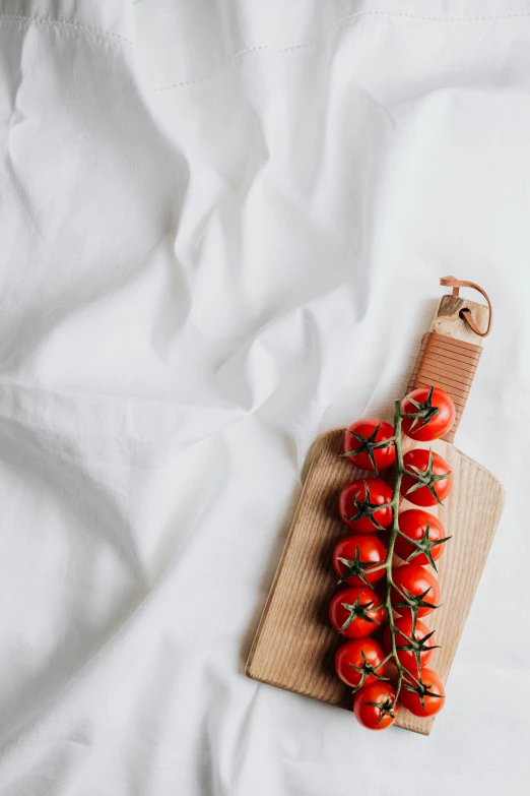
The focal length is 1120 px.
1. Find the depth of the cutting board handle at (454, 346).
0.734m
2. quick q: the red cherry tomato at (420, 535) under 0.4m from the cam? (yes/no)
No
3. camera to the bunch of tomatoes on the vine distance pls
0.704m
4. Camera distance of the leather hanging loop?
0.739m
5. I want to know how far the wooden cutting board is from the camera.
0.730m
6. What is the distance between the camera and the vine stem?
0.699m
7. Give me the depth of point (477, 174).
0.764m
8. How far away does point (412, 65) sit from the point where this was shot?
0.758m
